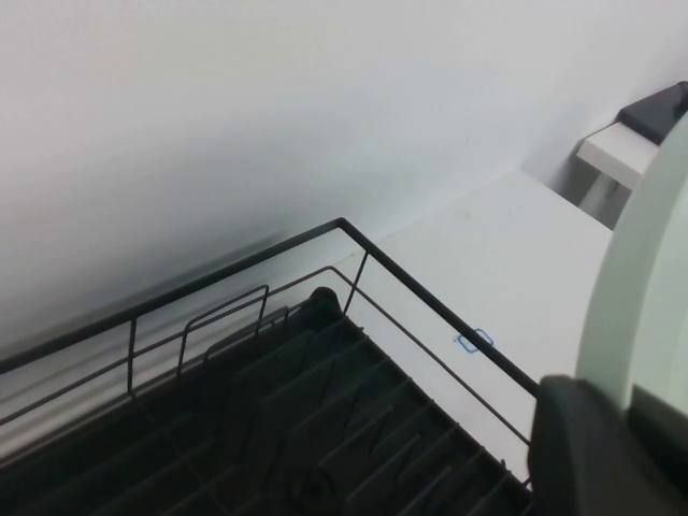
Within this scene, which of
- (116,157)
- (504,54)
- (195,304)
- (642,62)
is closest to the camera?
(116,157)

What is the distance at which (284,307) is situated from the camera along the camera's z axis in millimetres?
650

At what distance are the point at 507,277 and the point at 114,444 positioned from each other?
498mm

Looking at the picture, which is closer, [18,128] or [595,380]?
[595,380]

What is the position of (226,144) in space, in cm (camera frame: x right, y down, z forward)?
(-7.8, -8.8, 44.9)

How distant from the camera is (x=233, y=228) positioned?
0.524 meters

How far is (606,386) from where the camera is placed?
0.104 m

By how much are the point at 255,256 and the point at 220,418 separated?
0.140 metres

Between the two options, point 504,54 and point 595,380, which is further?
point 504,54

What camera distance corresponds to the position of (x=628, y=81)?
3.346 feet

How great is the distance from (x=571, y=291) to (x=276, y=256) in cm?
40.3

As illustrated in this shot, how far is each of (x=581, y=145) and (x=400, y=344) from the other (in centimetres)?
62.3

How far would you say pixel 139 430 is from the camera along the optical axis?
0.529 m

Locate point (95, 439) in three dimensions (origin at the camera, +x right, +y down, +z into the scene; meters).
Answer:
(-0.191, 0.130, 0.513)

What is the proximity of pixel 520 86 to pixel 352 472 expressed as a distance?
0.474m

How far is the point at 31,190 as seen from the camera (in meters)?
0.357

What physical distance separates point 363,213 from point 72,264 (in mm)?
330

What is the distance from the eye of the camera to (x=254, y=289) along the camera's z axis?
2.026ft

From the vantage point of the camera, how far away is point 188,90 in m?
0.393

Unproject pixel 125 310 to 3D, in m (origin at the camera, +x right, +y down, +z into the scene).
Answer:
(-0.161, 0.028, 0.492)

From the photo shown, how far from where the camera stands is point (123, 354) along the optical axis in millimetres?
524

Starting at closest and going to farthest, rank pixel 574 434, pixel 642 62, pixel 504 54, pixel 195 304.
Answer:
pixel 574 434
pixel 195 304
pixel 504 54
pixel 642 62

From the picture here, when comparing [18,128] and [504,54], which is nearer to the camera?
[18,128]
